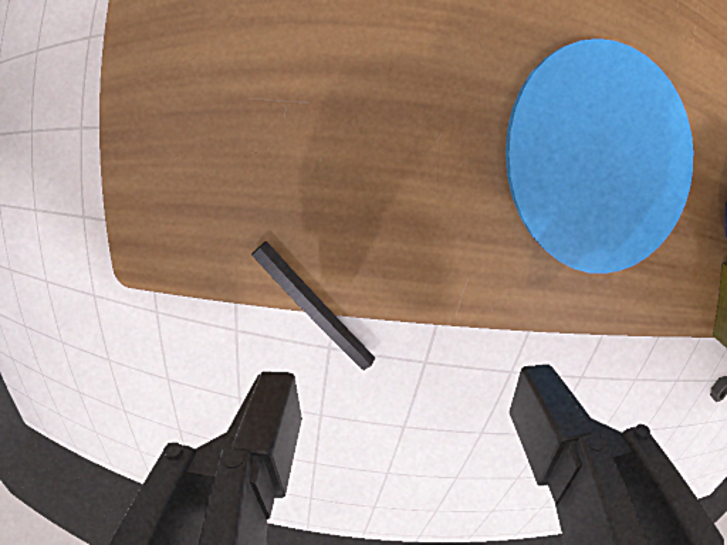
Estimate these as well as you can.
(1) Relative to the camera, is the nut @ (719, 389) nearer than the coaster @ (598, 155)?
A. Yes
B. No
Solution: B
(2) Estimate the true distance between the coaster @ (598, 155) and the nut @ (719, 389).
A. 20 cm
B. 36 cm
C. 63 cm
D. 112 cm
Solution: A
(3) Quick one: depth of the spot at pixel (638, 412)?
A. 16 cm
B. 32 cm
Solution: A
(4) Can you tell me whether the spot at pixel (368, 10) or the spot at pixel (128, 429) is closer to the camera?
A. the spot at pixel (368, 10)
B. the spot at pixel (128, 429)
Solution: A
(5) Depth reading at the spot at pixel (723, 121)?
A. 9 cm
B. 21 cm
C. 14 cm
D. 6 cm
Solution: A
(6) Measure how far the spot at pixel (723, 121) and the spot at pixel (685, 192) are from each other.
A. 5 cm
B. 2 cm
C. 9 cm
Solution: A
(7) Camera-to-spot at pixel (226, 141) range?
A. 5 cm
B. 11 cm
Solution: B
